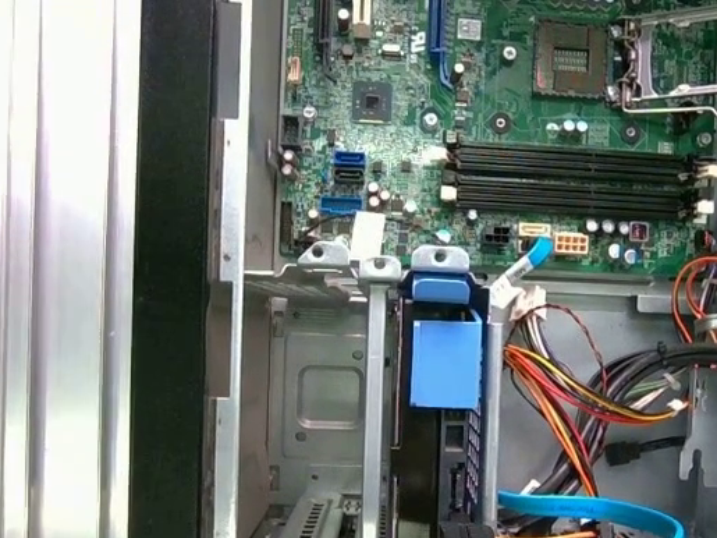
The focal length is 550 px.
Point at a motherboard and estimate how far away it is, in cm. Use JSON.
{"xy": [460, 116], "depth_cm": 30.3}
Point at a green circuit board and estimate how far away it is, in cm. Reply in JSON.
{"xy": [493, 32], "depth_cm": 30.3}
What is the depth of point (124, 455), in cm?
31.3
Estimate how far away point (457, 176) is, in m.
0.296
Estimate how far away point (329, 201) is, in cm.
29.6
